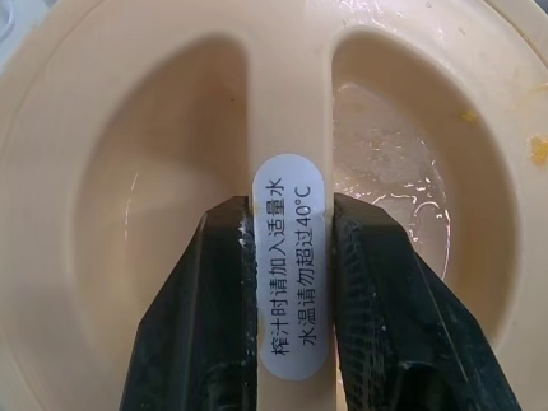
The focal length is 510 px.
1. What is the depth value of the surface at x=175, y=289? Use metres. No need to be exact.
About 0.08 metres.
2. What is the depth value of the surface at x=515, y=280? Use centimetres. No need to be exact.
Roughly 10 centimetres.
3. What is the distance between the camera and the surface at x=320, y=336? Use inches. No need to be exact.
The depth is 3 inches.
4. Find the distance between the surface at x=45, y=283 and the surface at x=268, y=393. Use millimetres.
It's about 47 millimetres.
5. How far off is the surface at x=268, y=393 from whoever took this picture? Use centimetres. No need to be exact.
It's 9 centimetres away.
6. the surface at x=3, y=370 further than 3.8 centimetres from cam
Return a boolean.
true
